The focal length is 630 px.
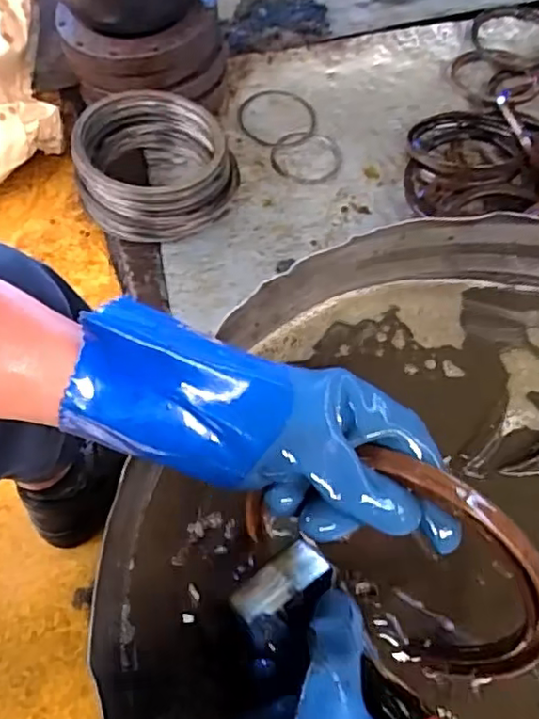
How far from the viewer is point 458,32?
3.958ft

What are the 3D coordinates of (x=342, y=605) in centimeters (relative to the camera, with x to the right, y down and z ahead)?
(4.3, 14.5, 36.3)

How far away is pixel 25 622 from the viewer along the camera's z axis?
0.696 meters

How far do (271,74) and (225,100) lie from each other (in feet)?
0.392

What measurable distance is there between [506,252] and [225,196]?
0.467m

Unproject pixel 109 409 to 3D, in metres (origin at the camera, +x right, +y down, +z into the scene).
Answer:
(-0.084, 0.027, 0.322)

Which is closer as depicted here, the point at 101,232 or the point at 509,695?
the point at 509,695

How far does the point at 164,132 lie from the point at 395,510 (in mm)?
814

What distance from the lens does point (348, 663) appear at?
337 millimetres

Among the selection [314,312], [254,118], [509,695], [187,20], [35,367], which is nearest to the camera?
[35,367]

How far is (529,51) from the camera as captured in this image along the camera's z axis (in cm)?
120.6

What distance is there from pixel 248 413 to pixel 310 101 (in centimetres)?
91.7

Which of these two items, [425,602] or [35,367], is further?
[425,602]

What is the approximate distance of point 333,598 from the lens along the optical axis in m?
0.366

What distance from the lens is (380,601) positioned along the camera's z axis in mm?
449

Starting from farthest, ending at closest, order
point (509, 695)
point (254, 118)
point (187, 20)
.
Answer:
point (254, 118), point (187, 20), point (509, 695)

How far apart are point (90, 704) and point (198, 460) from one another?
48.8cm

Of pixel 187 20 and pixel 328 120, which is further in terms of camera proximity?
pixel 328 120

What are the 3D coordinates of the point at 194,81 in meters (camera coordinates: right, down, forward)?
(-0.118, -0.427, 0.988)

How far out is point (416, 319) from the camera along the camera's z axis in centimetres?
56.2

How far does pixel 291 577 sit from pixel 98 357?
0.201 metres

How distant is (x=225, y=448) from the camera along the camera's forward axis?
32.9cm

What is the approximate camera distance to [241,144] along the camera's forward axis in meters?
1.033
